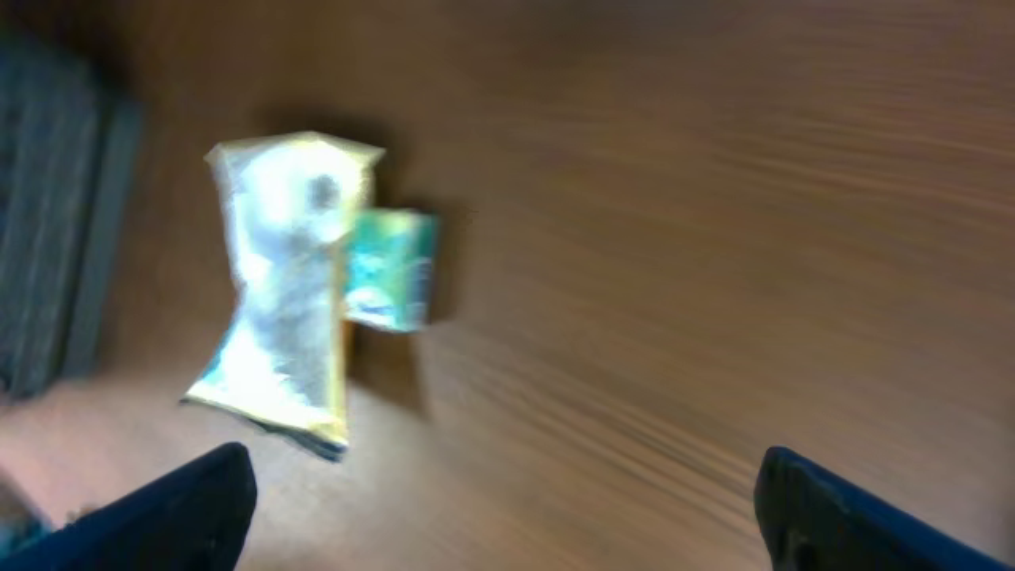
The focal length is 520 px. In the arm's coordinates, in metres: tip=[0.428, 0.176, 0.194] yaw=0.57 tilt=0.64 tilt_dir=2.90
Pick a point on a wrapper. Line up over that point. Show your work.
Wrapper: at (294, 180)
Going straight down, the gripper lands at: (676, 357)
Error right in the image ≈ -0.246 m
Error up in the image ≈ 0.111 m
Image right, in the arm's axes = (cos(yaw), sin(yaw)) = (cos(0.57), sin(0.57)) = (0.842, 0.540)
Image up, in the arm's axes = (-sin(yaw), cos(yaw)) = (-0.540, 0.842)
Move = error right · image right + error up · image up = -0.246 · (0.842, 0.540) + 0.111 · (-0.540, 0.842) = (-0.267, -0.039) m
New position = tip + move = (0.428, 0.176) + (-0.267, -0.039) = (0.161, 0.137) m
Length of the move = √((-0.267)² + (-0.039)²) = 0.270 m
Lined up before the move (within 0.02 m)? 0.270 ≥ 0.02, so no
